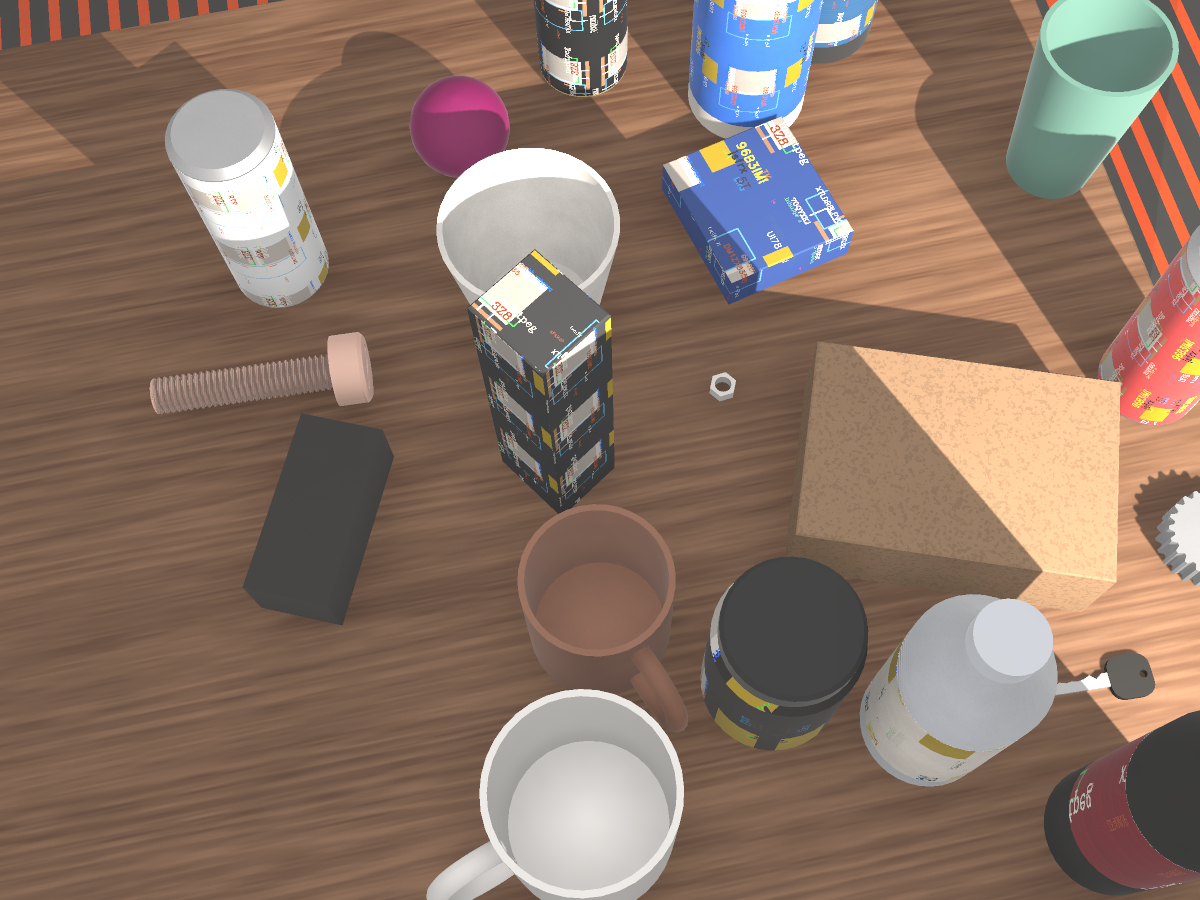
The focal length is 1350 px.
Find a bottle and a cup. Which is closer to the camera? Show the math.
Bottle: at (960, 689), depth ≈ 53.4 cm
Cup: at (1077, 113), depth ≈ 69.3 cm
Compare the depths: 53.4 < 69.3
Closer to the camera: bottle
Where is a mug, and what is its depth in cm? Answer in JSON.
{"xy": [602, 604], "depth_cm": 68.7}
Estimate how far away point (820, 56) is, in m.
0.810
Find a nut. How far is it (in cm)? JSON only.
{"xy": [724, 379], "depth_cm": 73.4}
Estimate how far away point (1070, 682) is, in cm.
66.8
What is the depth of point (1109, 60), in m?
0.733
